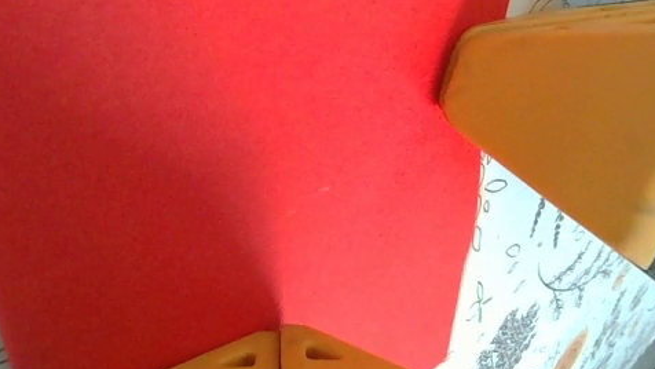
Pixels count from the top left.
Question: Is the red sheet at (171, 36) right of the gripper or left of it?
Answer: left

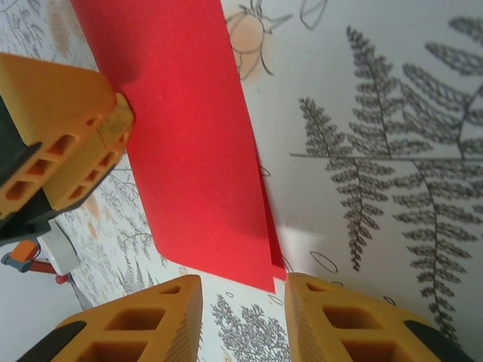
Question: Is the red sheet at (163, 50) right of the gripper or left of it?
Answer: left

